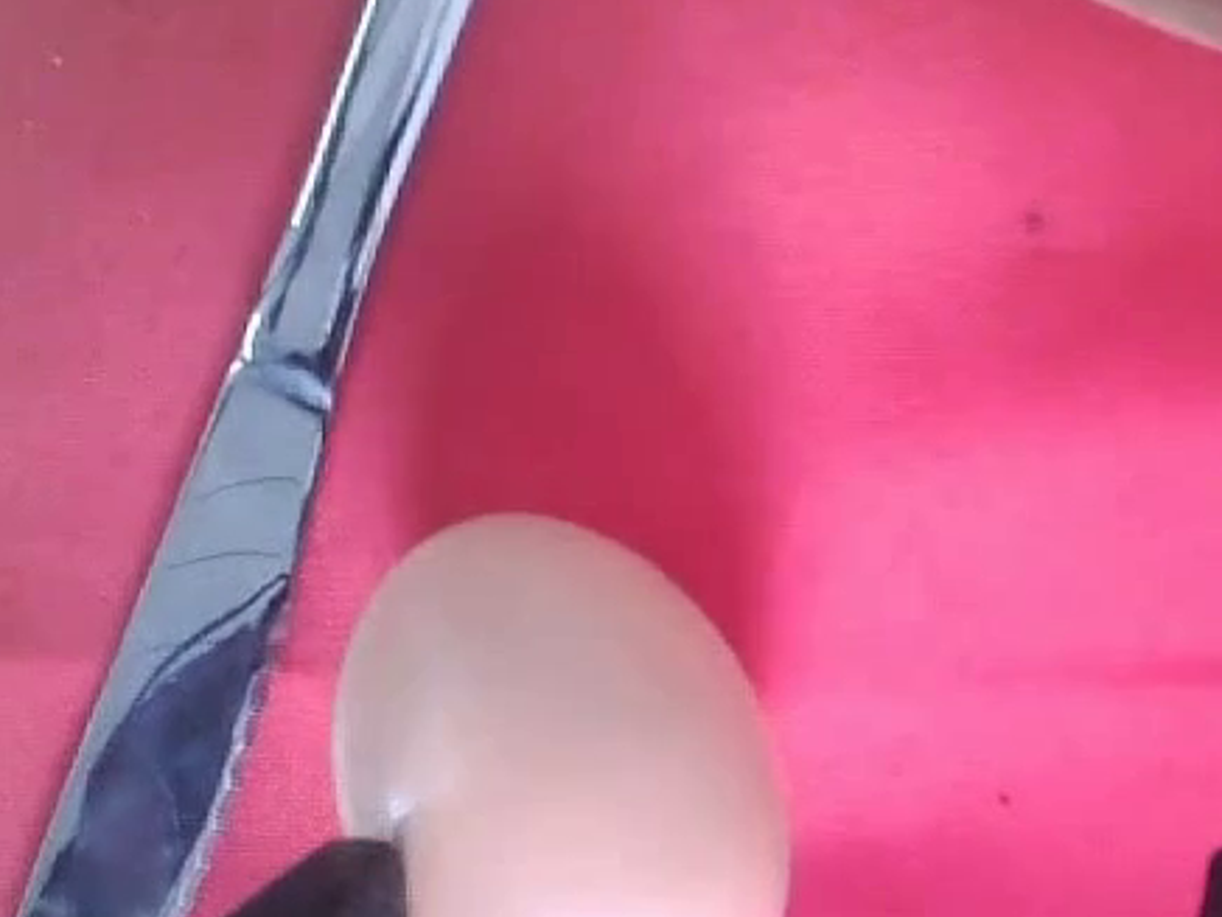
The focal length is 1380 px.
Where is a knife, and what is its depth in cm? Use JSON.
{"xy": [242, 528], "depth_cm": 15.2}
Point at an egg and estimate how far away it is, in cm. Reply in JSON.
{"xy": [561, 797], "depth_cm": 12.7}
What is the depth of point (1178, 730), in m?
0.163
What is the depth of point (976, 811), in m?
0.163
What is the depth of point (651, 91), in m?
0.147
